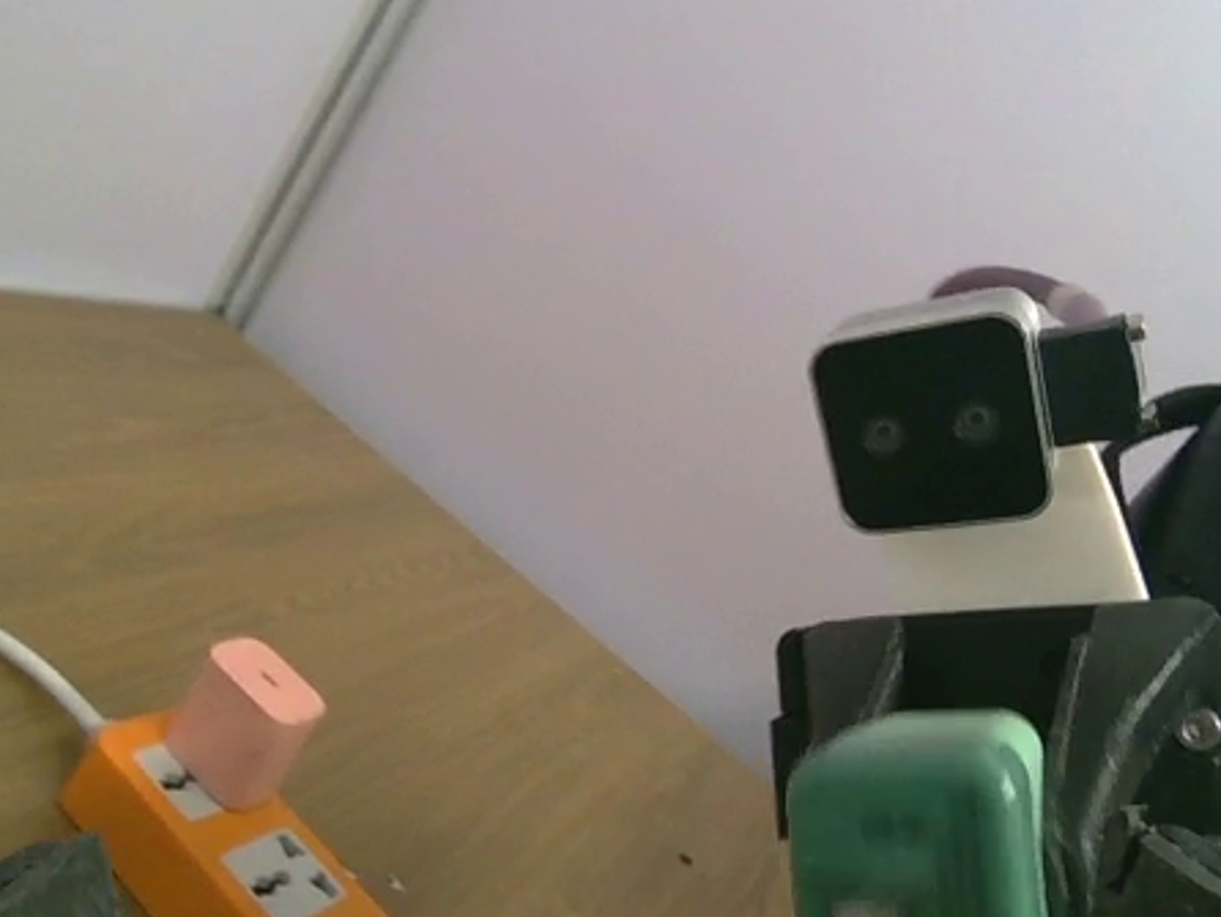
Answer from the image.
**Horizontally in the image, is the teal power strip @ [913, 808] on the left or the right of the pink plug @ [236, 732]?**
right

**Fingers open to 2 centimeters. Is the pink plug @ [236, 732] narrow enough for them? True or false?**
false

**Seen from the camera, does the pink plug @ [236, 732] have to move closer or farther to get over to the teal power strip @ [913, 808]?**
closer

